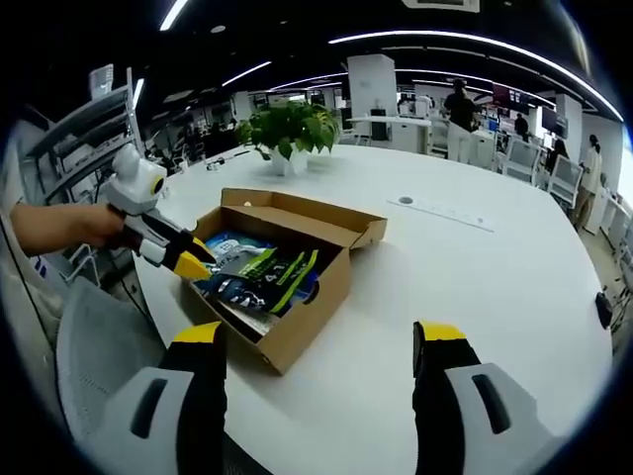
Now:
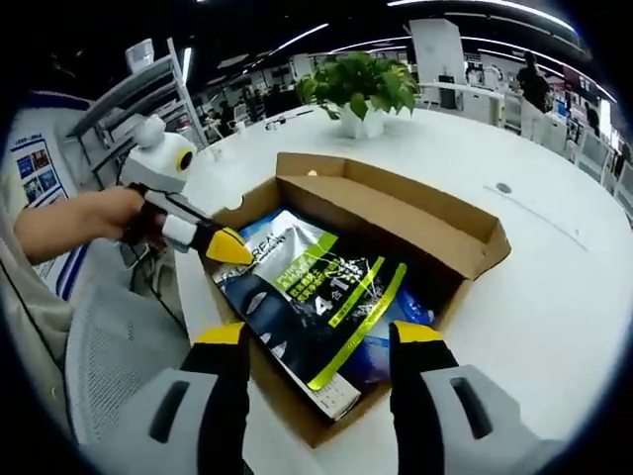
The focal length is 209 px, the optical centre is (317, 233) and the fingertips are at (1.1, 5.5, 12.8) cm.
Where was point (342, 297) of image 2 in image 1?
[277, 278]
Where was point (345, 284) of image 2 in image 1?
[278, 270]
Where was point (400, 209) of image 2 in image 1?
[311, 222]
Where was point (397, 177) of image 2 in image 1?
[310, 202]
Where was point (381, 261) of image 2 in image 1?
[302, 255]
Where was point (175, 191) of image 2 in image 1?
[150, 208]
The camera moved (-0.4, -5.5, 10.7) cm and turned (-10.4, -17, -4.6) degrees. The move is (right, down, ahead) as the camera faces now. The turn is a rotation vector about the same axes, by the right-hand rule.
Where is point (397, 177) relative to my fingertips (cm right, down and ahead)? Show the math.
In image 1: (310, 202)
Lens distortion: too large to triangulate
Depth ≈ 31.2 cm
Right of the camera ≈ 12.8 cm
Down from the camera ≈ -9.1 cm
Offset = (right, down, depth) − fingertips = (12.8, -9.1, 31.2) − (1.1, 5.5, 12.8) = (11.7, -14.6, 18.4) cm
Is that point where the fingertips would close? no
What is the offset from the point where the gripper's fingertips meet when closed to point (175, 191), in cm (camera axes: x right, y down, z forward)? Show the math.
In image 1: (150, 208)
Lens distortion: too large to triangulate
Depth ≈ 20.2 cm
Right of the camera ≈ -16.8 cm
Down from the camera ≈ -5.0 cm
Offset = (right, down, depth) − fingertips = (-16.8, -5.0, 20.2) − (1.1, 5.5, 12.8) = (-17.9, -10.5, 7.4) cm
Is that point where the fingertips would close? no
